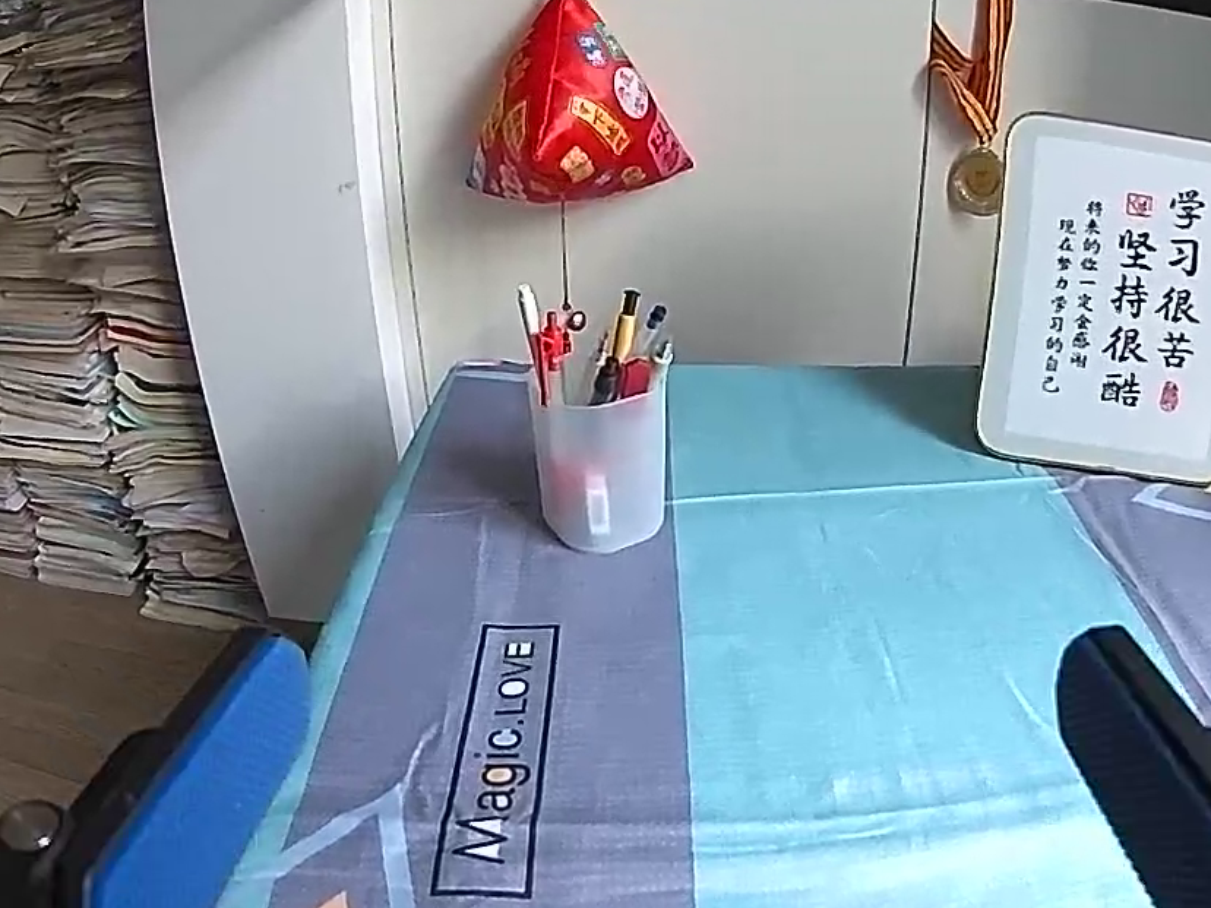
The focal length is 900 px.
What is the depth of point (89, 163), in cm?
86.0
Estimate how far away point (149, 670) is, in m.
1.03
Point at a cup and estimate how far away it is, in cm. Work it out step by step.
Pixel: (597, 455)
Opposite edges: (536, 472), (666, 462)
Span in the image = √((666 - 536)² + (472 - 462)²) = 130 px
Physical span ≈ 7.2 cm
Depth = focal length · physical span / span in the image = 900 · 7.2 / 130 = 49.8 cm
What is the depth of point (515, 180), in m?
0.76
